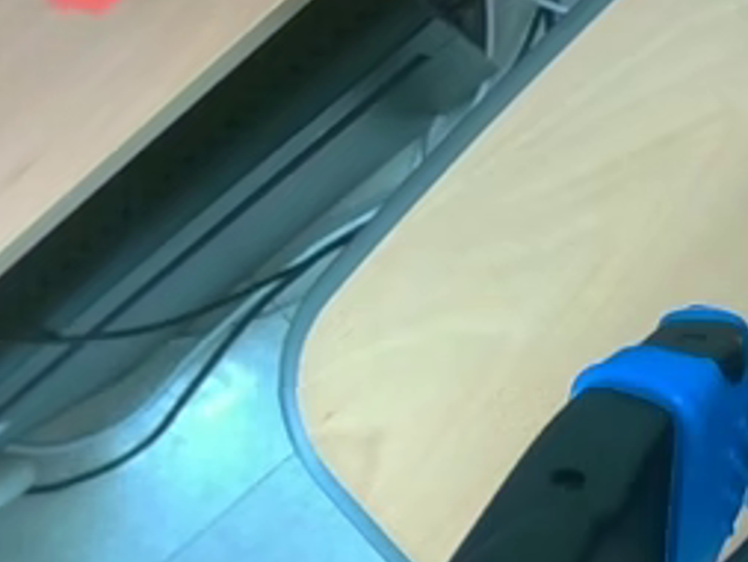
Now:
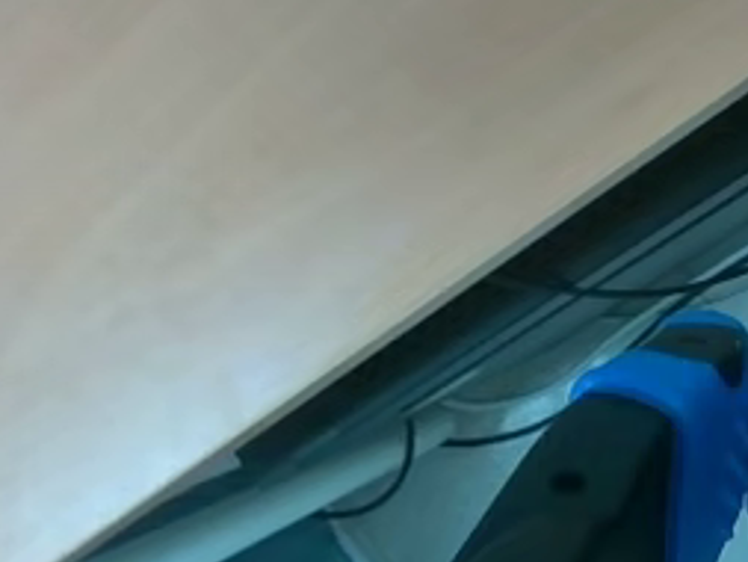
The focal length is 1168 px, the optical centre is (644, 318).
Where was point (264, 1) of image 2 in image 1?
out of view
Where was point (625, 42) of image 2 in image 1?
[3, 118]
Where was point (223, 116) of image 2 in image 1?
out of view
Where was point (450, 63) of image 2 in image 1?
out of view
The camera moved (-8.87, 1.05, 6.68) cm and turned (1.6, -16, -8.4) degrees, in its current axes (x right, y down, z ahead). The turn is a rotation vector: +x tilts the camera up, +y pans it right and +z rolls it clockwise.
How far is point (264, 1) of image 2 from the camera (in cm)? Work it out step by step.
Same point in image 1: out of view, so can't triangulate
Estimated depth ~ 42.8 cm
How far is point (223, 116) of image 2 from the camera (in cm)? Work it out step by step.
Same point in image 1: out of view, so can't triangulate
Estimated depth ~ 43.8 cm
